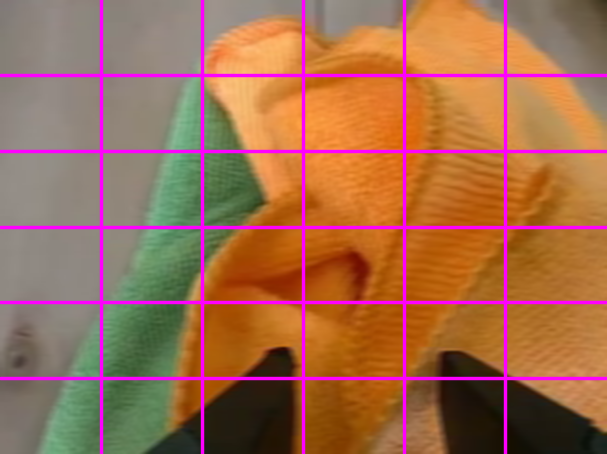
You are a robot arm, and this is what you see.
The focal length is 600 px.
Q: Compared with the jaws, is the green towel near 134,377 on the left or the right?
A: left
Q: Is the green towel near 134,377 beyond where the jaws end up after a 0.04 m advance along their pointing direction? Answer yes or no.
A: no
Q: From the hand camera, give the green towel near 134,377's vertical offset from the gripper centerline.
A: down: 0.017 m
